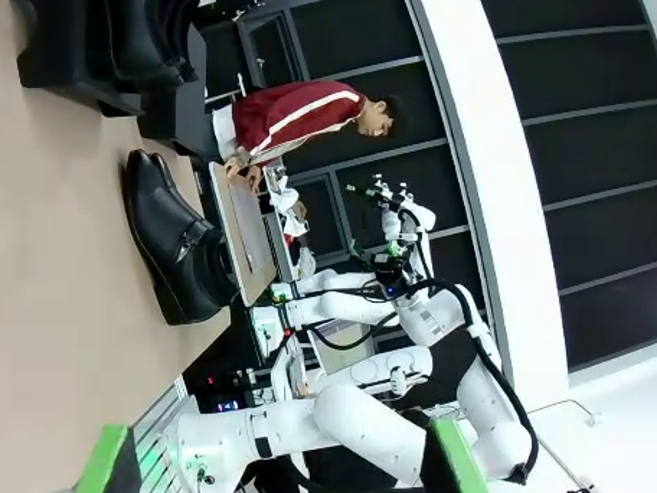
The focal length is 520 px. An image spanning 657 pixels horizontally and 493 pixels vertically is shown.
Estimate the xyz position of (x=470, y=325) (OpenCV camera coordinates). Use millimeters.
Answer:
(324, 174, 1147)

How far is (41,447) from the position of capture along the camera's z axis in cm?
35.4

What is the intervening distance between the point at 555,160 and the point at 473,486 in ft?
15.639

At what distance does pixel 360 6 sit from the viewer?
468.9cm

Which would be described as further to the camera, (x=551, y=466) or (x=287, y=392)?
(x=551, y=466)

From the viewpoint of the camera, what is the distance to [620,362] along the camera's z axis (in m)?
4.419

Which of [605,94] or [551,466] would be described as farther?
[605,94]

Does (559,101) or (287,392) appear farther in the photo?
(559,101)

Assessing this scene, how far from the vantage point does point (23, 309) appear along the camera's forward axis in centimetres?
38.9

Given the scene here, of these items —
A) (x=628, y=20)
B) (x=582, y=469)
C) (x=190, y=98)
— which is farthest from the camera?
(x=628, y=20)

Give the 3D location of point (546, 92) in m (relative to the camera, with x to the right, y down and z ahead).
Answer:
(1.980, -1.401, 4.316)

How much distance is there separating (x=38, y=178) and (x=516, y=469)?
0.959 m

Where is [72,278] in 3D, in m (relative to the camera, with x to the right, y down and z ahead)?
(-0.265, 0.031, 0.497)

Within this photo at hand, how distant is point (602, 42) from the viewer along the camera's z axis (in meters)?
4.267

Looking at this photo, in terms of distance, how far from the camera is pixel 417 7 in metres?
4.507

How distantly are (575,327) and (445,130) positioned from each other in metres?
2.176

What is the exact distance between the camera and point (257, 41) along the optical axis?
476.2cm

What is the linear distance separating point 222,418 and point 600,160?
4468 millimetres

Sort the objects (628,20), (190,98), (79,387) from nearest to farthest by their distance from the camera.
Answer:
(79,387) < (190,98) < (628,20)

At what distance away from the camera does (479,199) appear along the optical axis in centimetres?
440.0

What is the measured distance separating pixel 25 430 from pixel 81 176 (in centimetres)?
33.5

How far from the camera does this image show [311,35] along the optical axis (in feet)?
15.507

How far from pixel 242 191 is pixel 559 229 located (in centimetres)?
303.1
